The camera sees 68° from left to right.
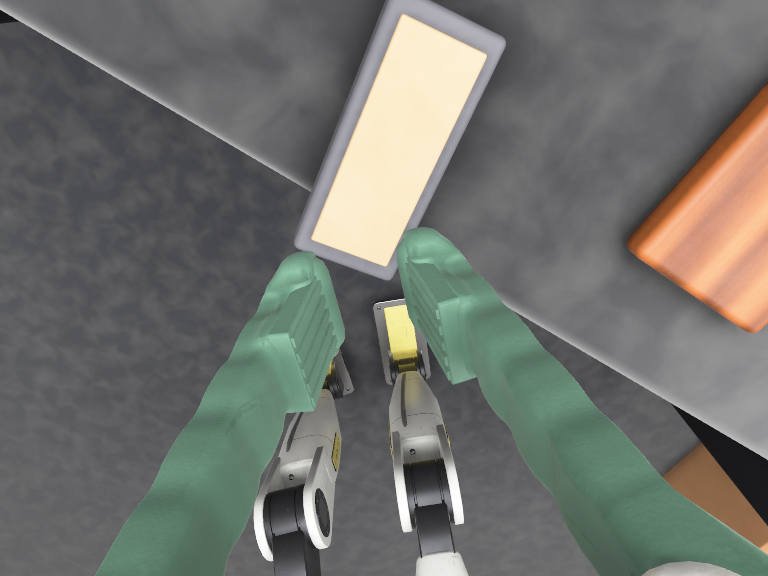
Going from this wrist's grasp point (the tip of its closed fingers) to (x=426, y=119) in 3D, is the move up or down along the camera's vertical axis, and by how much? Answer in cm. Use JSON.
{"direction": "up", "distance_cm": 8.3}

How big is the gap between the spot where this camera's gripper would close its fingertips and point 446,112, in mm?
138

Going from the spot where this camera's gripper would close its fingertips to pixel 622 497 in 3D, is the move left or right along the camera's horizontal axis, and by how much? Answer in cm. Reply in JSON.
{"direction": "right", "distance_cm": 3.9}

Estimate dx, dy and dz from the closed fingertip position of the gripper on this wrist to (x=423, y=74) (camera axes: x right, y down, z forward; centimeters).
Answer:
(2.3, -10.1, 9.3)

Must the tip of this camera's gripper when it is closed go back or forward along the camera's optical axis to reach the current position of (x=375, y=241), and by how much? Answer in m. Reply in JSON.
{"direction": "forward", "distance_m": 0.131}

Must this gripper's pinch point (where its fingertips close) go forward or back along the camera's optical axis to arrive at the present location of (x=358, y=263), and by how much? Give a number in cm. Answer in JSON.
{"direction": "forward", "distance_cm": 14.0}

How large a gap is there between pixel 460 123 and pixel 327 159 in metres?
0.069

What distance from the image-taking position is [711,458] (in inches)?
57.74

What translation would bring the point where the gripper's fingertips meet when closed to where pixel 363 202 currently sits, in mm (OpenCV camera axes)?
(-6, -45, 120)

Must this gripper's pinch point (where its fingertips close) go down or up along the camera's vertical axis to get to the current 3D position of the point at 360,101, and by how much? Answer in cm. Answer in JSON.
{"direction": "up", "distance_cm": 9.1}

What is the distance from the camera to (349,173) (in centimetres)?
28.9

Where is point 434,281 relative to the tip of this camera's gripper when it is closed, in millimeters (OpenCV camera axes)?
(17, -2, -31)

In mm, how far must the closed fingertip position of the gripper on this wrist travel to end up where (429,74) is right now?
140

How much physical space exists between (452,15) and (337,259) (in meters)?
0.135

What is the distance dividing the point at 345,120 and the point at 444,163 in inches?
2.17

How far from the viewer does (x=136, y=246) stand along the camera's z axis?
3.780 ft

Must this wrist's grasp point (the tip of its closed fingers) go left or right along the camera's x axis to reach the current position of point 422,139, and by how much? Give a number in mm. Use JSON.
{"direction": "right", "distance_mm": 24}

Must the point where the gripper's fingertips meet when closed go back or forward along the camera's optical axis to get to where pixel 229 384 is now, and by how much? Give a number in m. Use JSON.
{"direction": "back", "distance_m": 0.051}

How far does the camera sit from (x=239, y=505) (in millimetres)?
114

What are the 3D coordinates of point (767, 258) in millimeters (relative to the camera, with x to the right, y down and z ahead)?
(225, -17, 333)
